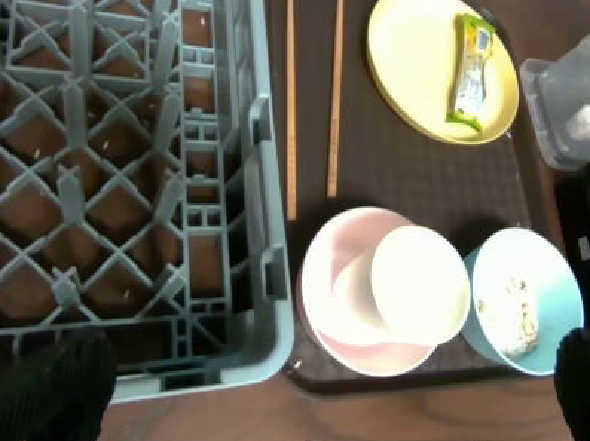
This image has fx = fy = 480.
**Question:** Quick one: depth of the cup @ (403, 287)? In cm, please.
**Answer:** Around 30.8 cm.

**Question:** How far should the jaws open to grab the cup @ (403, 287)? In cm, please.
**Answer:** About 9.5 cm across.

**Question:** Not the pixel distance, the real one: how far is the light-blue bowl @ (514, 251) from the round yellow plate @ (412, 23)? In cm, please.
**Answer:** Just about 25.8 cm.

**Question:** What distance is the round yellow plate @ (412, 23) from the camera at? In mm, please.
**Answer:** Looks like 513 mm.

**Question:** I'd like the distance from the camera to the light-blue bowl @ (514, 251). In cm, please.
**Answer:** The depth is 43.9 cm.

